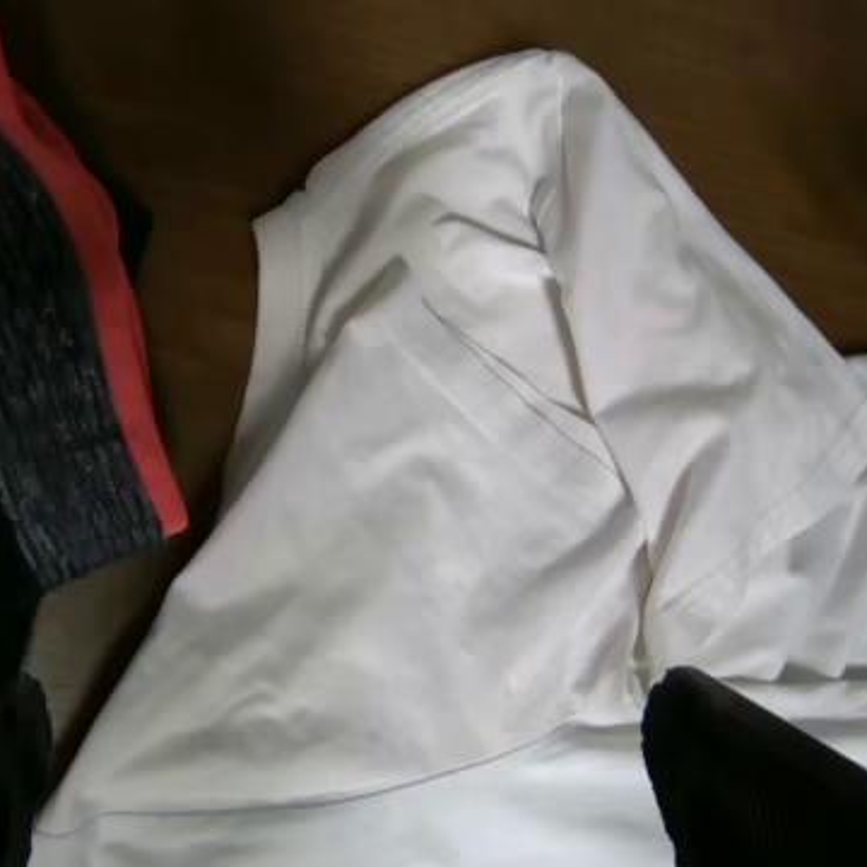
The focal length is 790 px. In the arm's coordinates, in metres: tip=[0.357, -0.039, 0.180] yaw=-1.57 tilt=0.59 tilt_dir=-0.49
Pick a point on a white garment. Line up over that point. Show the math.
White garment: pixel (581, 485)
Spot straight below the gripper: (192, 563)
Error right in the picture ≈ 0.158 m
Error up in the picture ≈ 0.026 m
Picture right, in the arm's axes = (cos(yaw), sin(yaw)) = (cos(-1.57), sin(-1.57)) = (0.001, -1.000)
Picture up, in the arm's axes = (-sin(yaw), cos(yaw)) = (1.000, 0.001)
Move = error right × picture right + error up × picture up = 0.158 × (0.001, -1.000) + 0.026 × (1.000, 0.001) = (0.026, -0.158) m
New position = tip + move = (0.357, -0.039) + (0.026, -0.158) = (0.383, -0.197) m
Length of the move = √(0.026² + (-0.158)²) = 0.160 m
Lined up already (within 0.02 m)? 0.160 ≥ 0.02, so no
